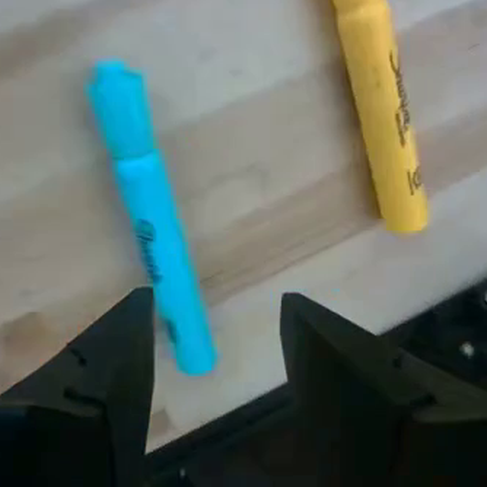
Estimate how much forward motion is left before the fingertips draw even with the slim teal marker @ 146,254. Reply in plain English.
The approach depth from the fingertips to the slim teal marker @ 146,254 is about 0.054 metres.
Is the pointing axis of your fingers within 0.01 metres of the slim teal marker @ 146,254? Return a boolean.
False
